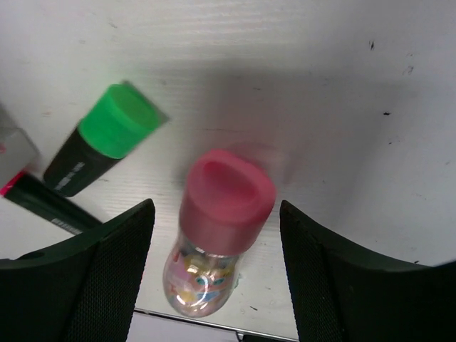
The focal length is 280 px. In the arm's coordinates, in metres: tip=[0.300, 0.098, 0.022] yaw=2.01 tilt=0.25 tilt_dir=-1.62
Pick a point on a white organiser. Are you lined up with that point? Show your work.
White organiser: at (14, 149)
Where the gripper would land: (216, 206)
Error right in the picture ≈ -0.122 m
Error up in the picture ≈ 0.013 m
Picture right, in the arm's axes = (cos(yaw), sin(yaw)) = (cos(2.01), sin(2.01)) = (-0.425, 0.905)
Picture up, in the arm's axes = (-sin(yaw), cos(yaw)) = (-0.905, -0.425)
Move = error right × picture right + error up × picture up = -0.122 × (-0.425, 0.905) + 0.013 × (-0.905, -0.425) = (0.040, -0.116) m
Target = tip + move = (0.300, 0.098) + (0.040, -0.116) = (0.340, -0.018) m
Length of the move = √(0.040² + (-0.116)²) = 0.123 m
Lined up (within 0.02 m)? 0.123 ≥ 0.02, so no
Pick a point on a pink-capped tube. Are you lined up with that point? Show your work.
Pink-capped tube: at (224, 203)
Where the gripper would land: (216, 206)
Error right in the picture ≈ 0.008 m
Error up in the picture ≈ 0.023 m
Picture right, in the arm's axes = (cos(yaw), sin(yaw)) = (cos(2.01), sin(2.01)) = (-0.425, 0.905)
Picture up, in the arm's axes = (-sin(yaw), cos(yaw)) = (-0.905, -0.425)
Move = error right × picture right + error up × picture up = 0.008 × (-0.425, 0.905) + 0.023 × (-0.905, -0.425) = (-0.024, -0.003) m
Target = tip + move = (0.300, 0.098) + (-0.024, -0.003) = (0.276, 0.095) m
Length of the move = √((-0.024)² + (-0.003)²) = 0.024 m
Lined up (within 0.02 m)? 0.024 ≥ 0.02, so no
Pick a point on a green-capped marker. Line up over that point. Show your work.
Green-capped marker: at (100, 142)
Where the gripper would land: (216, 206)
Error right in the picture ≈ -0.056 m
Error up in the picture ≈ 0.034 m
Picture right, in the arm's axes = (cos(yaw), sin(yaw)) = (cos(2.01), sin(2.01)) = (-0.425, 0.905)
Picture up, in the arm's axes = (-sin(yaw), cos(yaw)) = (-0.905, -0.425)
Move = error right × picture right + error up × picture up = -0.056 × (-0.425, 0.905) + 0.034 × (-0.905, -0.425) = (-0.007, -0.065) m
Target = tip + move = (0.300, 0.098) + (-0.007, -0.065) = (0.293, 0.033) m
Length of the move = √((-0.007)² + (-0.065)²) = 0.065 m
Lined up to begin with (within 0.02 m)? 0.065 ≥ 0.02, so no
